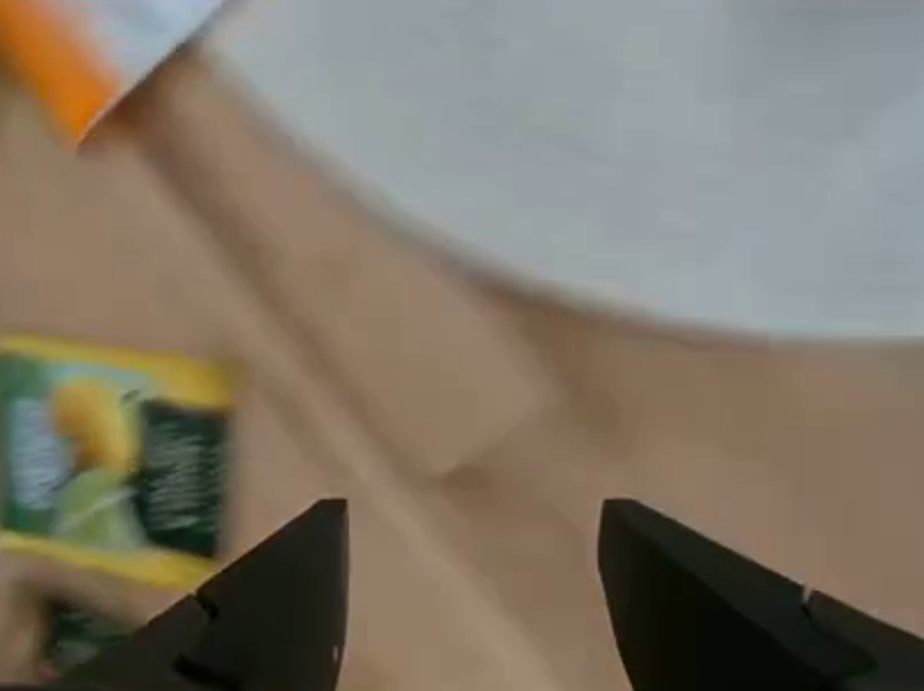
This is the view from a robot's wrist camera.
Which way is the green-yellow sachet @ (110, 459) from the fingertips, left or right, and how far? Give it in m. Answer: Left 0.097 m.
The green-yellow sachet @ (110, 459) — how far ahead of the fingertips along the approach axis? Give it in m. Answer: 0.094 m.
